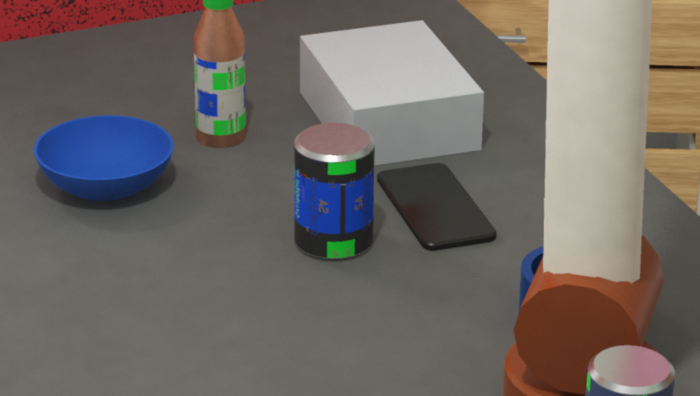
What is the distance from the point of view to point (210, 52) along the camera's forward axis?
87.66 inches

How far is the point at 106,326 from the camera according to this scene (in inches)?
77.95

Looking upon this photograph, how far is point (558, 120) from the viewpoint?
68.43 inches

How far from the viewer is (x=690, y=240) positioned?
2.123m

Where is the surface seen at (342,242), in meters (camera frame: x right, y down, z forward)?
(-0.006, 0.041, 2.071)

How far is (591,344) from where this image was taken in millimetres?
1796

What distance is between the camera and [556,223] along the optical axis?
1781 millimetres

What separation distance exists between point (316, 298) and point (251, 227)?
143 millimetres

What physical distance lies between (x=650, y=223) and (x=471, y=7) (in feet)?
3.587

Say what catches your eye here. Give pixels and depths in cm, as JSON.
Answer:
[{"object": "bottle", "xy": [219, 77], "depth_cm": 223.9}, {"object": "box", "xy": [393, 90], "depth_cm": 224.7}]

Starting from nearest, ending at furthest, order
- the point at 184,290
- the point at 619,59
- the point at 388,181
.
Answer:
the point at 619,59, the point at 184,290, the point at 388,181

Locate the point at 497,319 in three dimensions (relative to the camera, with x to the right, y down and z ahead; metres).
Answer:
(0.131, 0.108, 1.996)

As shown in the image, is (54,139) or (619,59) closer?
(619,59)

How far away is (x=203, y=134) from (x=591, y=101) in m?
0.653

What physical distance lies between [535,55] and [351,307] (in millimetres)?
1284

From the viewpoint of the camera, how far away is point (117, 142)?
7.359 feet

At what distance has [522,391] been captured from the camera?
1840 mm
